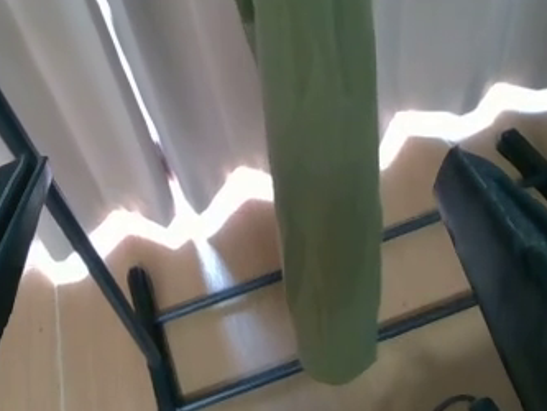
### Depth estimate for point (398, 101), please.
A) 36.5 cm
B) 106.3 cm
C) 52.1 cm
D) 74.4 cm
B)

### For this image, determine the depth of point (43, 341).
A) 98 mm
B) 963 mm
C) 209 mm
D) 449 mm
B)

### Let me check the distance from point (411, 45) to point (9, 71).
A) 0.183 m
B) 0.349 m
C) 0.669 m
C)

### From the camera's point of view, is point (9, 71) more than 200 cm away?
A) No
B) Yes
A)

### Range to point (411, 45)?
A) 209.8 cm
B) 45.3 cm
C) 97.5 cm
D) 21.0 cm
C)

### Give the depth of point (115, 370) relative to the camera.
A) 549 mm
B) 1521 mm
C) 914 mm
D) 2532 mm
C)

